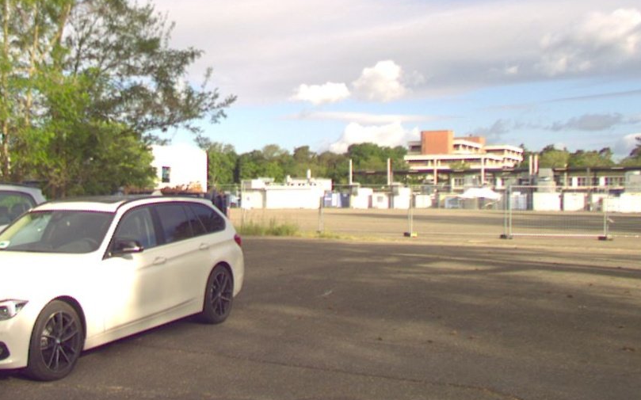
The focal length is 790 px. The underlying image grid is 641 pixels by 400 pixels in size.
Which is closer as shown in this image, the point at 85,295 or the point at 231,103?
the point at 85,295

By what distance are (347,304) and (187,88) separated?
1190cm

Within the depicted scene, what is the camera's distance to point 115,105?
20360mm

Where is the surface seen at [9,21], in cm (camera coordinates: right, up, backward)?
(-786, 444, -1895)

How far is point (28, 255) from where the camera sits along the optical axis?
22.0 feet

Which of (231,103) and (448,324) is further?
(231,103)

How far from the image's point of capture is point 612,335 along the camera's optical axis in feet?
29.0

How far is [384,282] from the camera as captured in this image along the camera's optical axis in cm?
1257

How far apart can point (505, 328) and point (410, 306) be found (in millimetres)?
1622

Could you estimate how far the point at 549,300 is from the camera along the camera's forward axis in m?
10.9

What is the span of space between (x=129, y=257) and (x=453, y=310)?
4451 millimetres

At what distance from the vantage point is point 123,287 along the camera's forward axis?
6997mm

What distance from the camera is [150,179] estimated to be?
2147 centimetres

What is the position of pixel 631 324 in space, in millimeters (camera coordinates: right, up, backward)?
(3176, -1274, -9422)

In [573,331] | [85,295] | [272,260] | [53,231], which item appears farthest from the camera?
[272,260]

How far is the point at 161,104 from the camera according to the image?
19.2 meters

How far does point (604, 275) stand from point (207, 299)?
7865 millimetres

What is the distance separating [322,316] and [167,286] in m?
2.37

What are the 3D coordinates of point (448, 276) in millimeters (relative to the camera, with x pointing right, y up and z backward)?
(1955, -1186, -13575)

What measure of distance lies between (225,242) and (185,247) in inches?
34.8

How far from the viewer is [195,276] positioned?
26.9ft

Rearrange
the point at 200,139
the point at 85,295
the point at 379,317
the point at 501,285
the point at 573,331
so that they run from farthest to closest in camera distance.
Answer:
the point at 200,139 → the point at 501,285 → the point at 379,317 → the point at 573,331 → the point at 85,295

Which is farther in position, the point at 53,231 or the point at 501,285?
the point at 501,285
